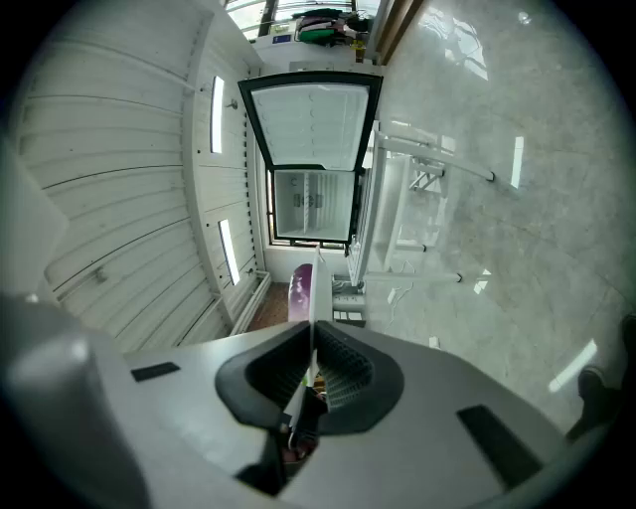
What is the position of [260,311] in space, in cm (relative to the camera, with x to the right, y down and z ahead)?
(-144.7, 153.9, 355.6)

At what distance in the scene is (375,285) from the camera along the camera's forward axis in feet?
8.541

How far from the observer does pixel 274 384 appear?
0.068 metres

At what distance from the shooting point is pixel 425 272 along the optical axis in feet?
4.097

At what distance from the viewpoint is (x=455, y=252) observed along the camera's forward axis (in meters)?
0.893

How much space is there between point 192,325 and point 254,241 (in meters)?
2.600

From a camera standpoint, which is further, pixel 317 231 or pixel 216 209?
pixel 216 209

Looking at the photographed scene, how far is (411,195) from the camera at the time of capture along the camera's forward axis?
151.5 centimetres

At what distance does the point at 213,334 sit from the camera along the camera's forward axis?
232.5cm

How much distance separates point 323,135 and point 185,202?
2.229 m

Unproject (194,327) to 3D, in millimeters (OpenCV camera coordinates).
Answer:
(-1979, 1223, 1858)

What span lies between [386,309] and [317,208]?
1.847 meters

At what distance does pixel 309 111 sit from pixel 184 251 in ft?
7.791

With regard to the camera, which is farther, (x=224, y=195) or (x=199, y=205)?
(x=224, y=195)

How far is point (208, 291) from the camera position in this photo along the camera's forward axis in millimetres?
2311

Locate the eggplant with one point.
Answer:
[299, 291]

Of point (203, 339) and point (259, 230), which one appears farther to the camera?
point (259, 230)

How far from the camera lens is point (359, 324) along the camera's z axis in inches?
115.04
